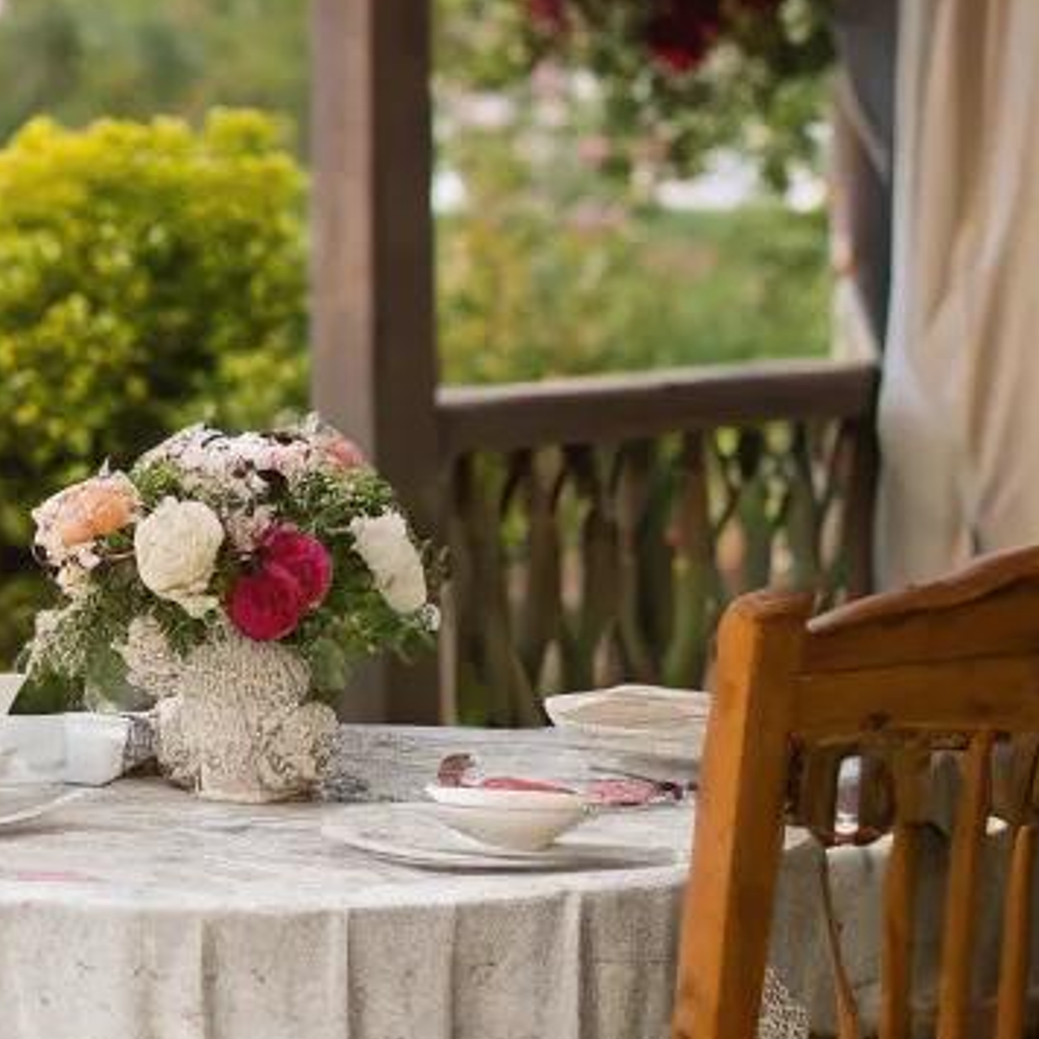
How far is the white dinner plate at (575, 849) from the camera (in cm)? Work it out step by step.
Endpoints: (325, 829), (688, 840)
Real size ≈ 28.5 cm
Apparent size = sqrt((688 - 325)^2 + (840 - 829)^2) = 363 px
Focal length ≈ 4950 px
Distance from the camera = focal length * real size / apparent size = 4950 * 28.5 / 363 = 388.6 cm
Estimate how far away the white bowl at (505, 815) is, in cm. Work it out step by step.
Endpoints: (437, 820), (583, 817)
Real size ≈ 11.3 cm
Apparent size = sqrt((583 - 437)^2 + (820 - 817)^2) = 146 px
Distance from the camera = focal length * real size / apparent size = 4950 * 11.3 / 146 = 383.1 cm
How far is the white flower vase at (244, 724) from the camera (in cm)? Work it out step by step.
Endpoints: (147, 711), (335, 711)
Real size ≈ 15.7 cm
Apparent size = 335 - 147 = 188 px
Distance from the camera = focal length * real size / apparent size = 4950 * 15.7 / 188 = 413.4 cm
